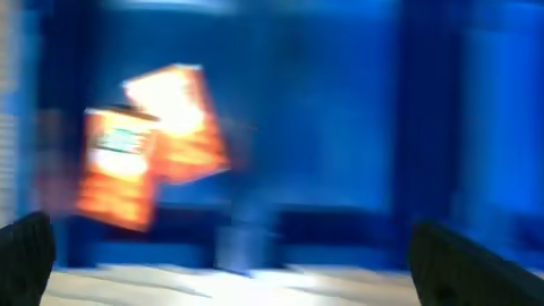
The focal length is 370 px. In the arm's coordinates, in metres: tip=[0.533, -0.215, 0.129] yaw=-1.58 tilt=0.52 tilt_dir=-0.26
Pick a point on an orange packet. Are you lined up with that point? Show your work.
Orange packet: pixel (120, 168)
Where the gripper would land: (209, 172)
Error right in the picture ≈ -0.048 m
Error up in the picture ≈ 0.004 m
Picture right, in the arm's axes = (cos(yaw), sin(yaw)) = (cos(-1.58), sin(-1.58)) = (-0.009, -1.000)
Picture up, in the arm's axes = (-sin(yaw), cos(yaw)) = (1.000, -0.009)
Move = error right × picture right + error up × picture up = -0.048 × (-0.009, -1.000) + 0.004 × (1.000, -0.009) = (0.004, 0.048) m
Target = tip + move = (0.533, -0.215) + (0.004, 0.048) = (0.537, -0.167) m
Distance to move = √(0.004² + 0.048²) = 0.048 m
Lined up (within 0.02 m)? 0.048 ≥ 0.02, so no
